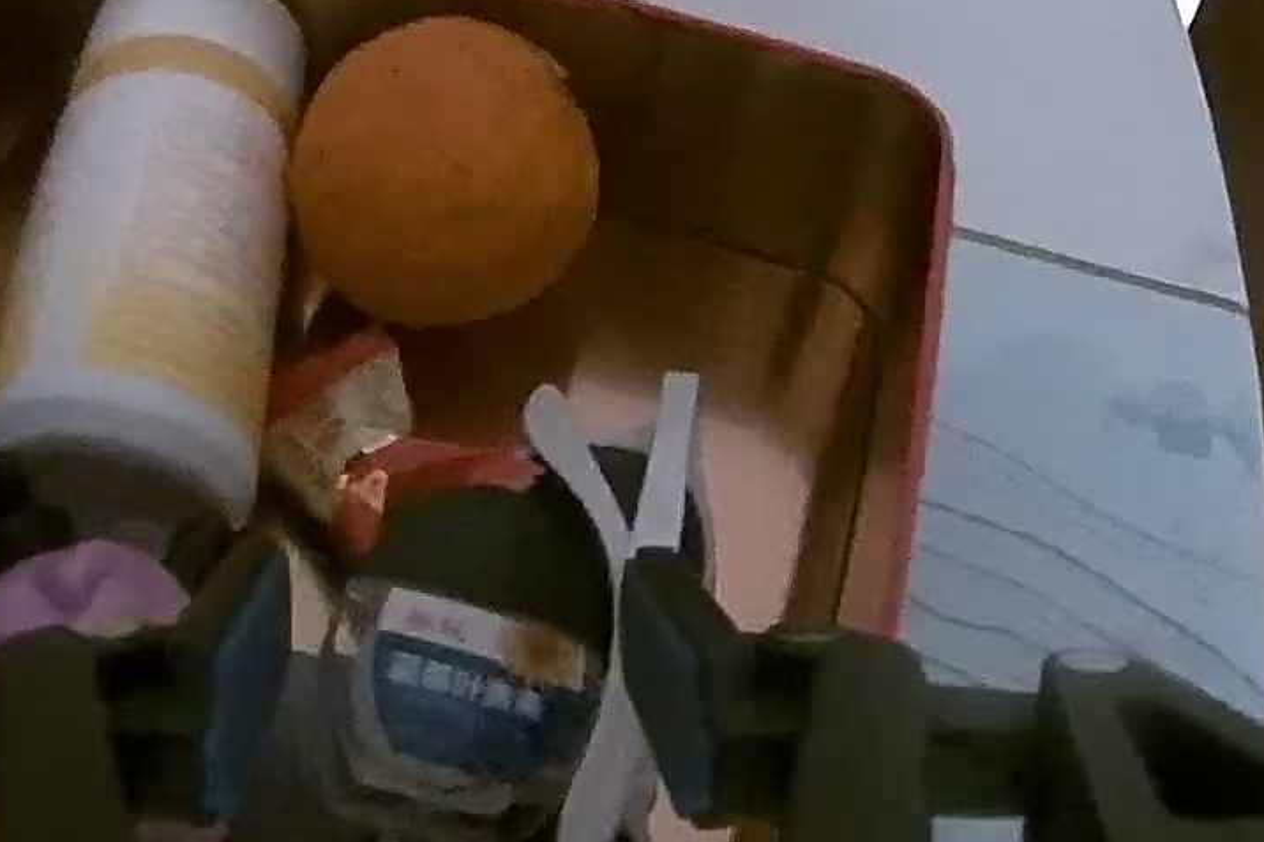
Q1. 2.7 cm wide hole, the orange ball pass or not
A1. no

